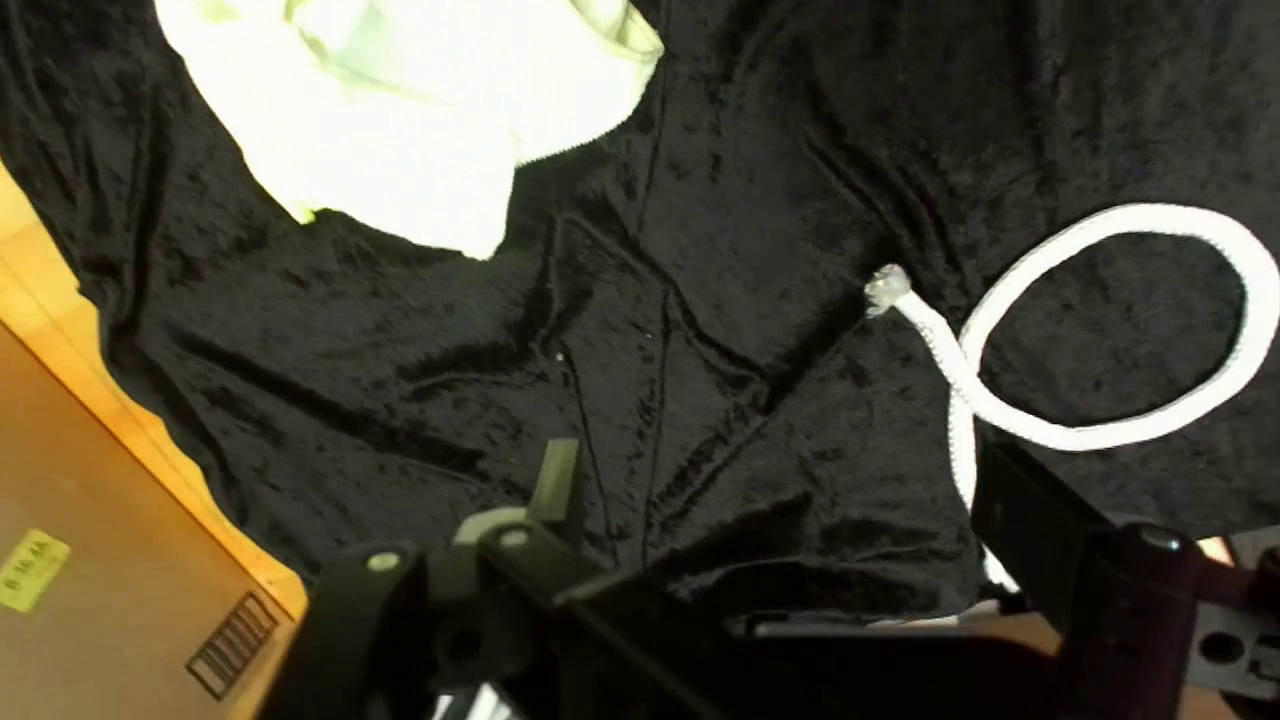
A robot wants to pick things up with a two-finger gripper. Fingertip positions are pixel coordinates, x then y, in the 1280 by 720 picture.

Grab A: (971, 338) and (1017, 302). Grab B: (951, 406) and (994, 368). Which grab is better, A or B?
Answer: B

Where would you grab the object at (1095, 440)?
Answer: [[913, 399], [992, 309]]

